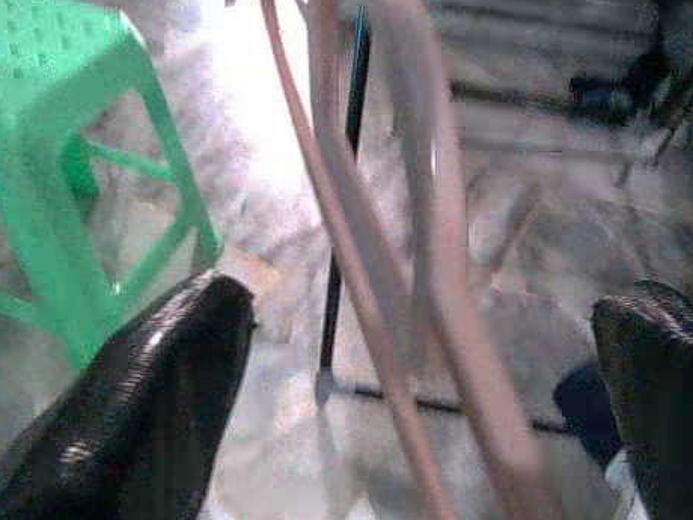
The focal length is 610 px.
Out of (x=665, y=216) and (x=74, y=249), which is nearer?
(x=74, y=249)

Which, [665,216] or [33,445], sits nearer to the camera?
[33,445]

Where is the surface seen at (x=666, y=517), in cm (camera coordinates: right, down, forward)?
(4.3, 3.5, 8.1)

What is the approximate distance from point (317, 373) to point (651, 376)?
751 mm

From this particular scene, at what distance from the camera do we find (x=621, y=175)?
3.875 ft

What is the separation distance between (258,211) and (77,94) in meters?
0.452

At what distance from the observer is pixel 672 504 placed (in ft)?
0.260

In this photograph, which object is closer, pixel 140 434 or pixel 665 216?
pixel 140 434

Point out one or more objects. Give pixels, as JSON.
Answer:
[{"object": "pink hanger", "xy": [407, 285]}]

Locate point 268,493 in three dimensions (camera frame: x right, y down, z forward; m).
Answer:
(-0.096, 0.290, 0.765)

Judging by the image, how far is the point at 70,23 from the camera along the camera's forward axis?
0.697m

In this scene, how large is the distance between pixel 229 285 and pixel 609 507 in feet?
2.695

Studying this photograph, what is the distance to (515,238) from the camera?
3.474ft

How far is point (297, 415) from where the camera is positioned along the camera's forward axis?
833 millimetres

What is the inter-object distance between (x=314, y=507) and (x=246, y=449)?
0.380 ft

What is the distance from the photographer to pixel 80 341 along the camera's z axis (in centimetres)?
79.3

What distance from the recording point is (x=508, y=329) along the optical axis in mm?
934

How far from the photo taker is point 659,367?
0.264 ft
